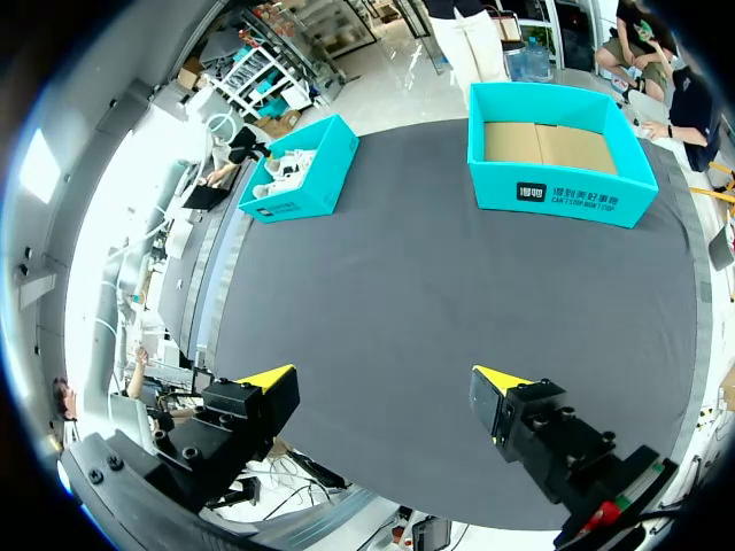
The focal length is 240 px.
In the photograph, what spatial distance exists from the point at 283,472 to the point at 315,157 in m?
2.063

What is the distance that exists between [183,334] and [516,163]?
1.686 meters

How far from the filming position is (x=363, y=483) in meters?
0.399

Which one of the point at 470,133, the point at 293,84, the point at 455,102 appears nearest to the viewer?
the point at 470,133

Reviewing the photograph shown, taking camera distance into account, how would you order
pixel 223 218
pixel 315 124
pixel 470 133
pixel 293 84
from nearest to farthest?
pixel 470 133
pixel 315 124
pixel 223 218
pixel 293 84

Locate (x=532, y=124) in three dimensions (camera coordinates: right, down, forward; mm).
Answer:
(384, -414, 444)

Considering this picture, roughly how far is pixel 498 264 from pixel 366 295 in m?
0.285

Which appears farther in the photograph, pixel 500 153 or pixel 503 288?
pixel 500 153

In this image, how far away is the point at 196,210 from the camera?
5.052ft

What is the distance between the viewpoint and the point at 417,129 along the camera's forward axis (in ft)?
2.026

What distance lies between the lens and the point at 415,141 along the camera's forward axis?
605 mm

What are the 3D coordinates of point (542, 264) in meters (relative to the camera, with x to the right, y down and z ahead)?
(0.291, -0.033, 0.379)

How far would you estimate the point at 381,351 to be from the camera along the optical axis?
476 mm

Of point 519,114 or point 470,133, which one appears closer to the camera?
point 470,133

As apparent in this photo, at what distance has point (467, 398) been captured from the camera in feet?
1.233

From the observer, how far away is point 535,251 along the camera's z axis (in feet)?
1.283

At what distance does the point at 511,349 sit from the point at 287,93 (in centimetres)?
384.1

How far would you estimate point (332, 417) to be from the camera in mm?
481

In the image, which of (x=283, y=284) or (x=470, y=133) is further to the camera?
(x=283, y=284)

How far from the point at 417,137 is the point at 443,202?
266 mm

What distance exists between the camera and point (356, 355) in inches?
19.68

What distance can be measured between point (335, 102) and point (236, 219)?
2616 millimetres

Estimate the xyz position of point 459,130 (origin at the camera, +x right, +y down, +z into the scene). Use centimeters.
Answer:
(20.5, -42.0, 54.9)
